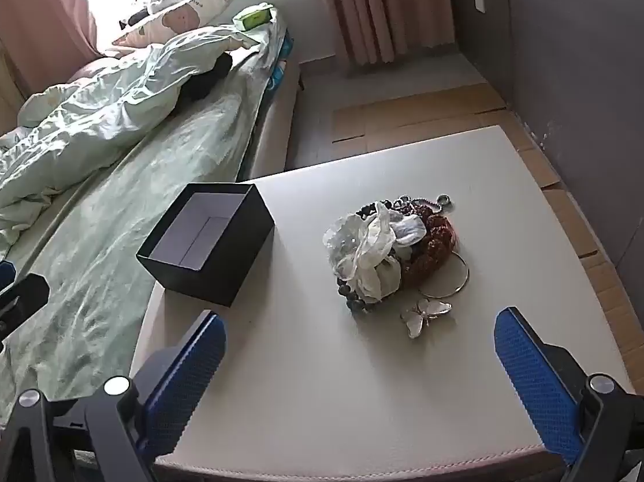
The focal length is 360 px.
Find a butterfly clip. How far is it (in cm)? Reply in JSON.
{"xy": [416, 317], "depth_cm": 27.8}
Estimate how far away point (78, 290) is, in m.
0.397
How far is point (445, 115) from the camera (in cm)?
130.0
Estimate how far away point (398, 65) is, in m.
1.716
